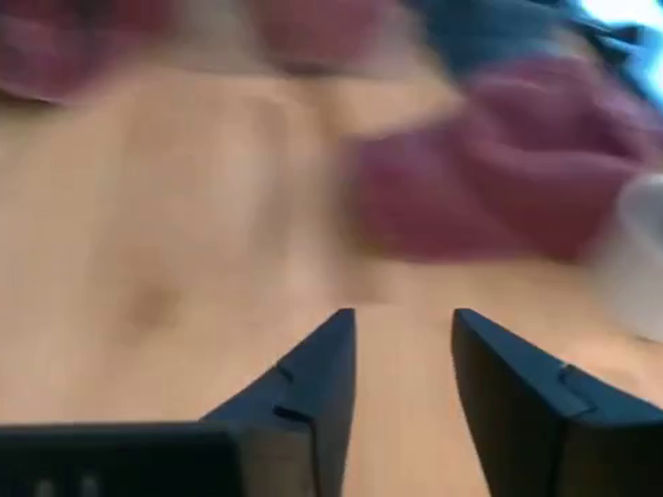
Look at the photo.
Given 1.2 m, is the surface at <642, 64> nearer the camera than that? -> Yes
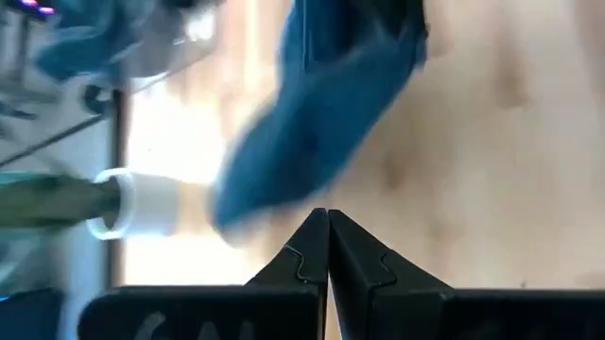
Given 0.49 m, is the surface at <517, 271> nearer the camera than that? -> Yes
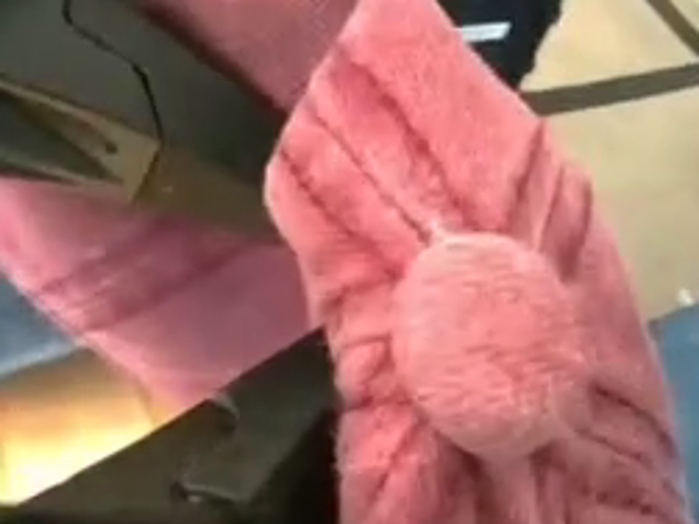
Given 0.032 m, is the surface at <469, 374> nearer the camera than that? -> No
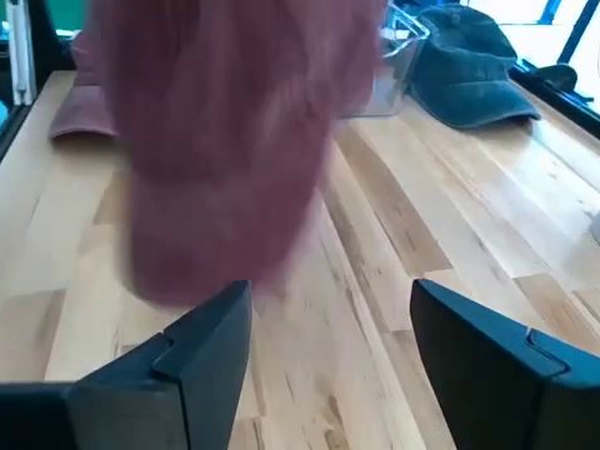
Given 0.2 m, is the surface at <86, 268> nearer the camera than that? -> No
